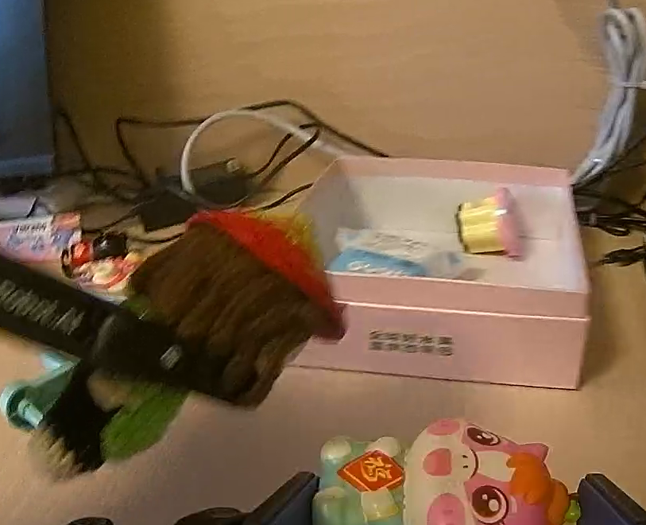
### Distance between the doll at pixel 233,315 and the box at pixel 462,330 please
6.6 in

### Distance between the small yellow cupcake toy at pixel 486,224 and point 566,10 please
8.1 in

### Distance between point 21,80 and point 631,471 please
22.9 in

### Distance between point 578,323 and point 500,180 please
7.7 in

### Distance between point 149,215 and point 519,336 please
15.7 in

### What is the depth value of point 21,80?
19.4 in

